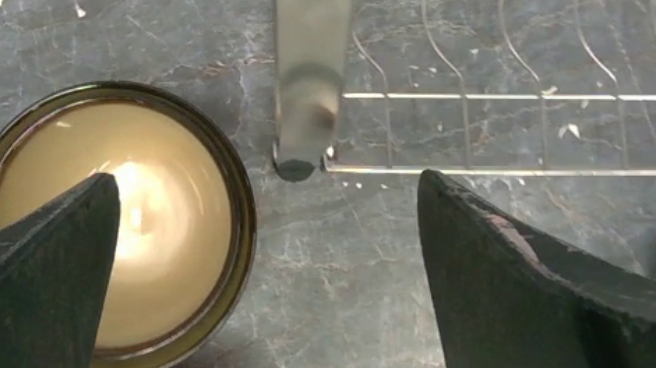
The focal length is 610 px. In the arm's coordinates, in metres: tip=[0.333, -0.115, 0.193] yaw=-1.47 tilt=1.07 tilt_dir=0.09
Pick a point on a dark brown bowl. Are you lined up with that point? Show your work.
Dark brown bowl: at (117, 364)
Spot straight below the gripper: (264, 207)
Error right in the image ≈ -0.062 m
Error up in the image ≈ -0.067 m
Image right, in the arm's axes = (cos(yaw), sin(yaw)) = (cos(-1.47), sin(-1.47)) = (0.101, -0.995)
Image up, in the arm's axes = (-sin(yaw), cos(yaw)) = (0.995, 0.101)
Move = error right × image right + error up × image up = -0.062 × (0.101, -0.995) + (-0.067) × (0.995, 0.101) = (-0.073, 0.055) m
Target = tip + move = (0.333, -0.115) + (-0.073, 0.055) = (0.260, -0.060) m
Length of the move = √((-0.073)² + 0.055²) = 0.091 m
Lined up (within 0.02 m)? 0.091 ≥ 0.02, so no
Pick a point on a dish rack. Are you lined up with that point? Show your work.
Dish rack: at (606, 6)
Spot straight below the gripper: (264, 207)
Error right in the image ≈ 0.197 m
Error up in the image ≈ 0.114 m
Image right, in the arm's axes = (cos(yaw), sin(yaw)) = (cos(-1.47), sin(-1.47)) = (0.101, -0.995)
Image up, in the arm's axes = (-sin(yaw), cos(yaw)) = (0.995, 0.101)
Move = error right × image right + error up × image up = 0.197 × (0.101, -0.995) + 0.114 × (0.995, 0.101) = (0.133, -0.185) m
Target = tip + move = (0.333, -0.115) + (0.133, -0.185) = (0.466, -0.300) m
Length of the move = √(0.133² + (-0.185)²) = 0.228 m
Lined up (within 0.02 m)? 0.228 ≥ 0.02, so no
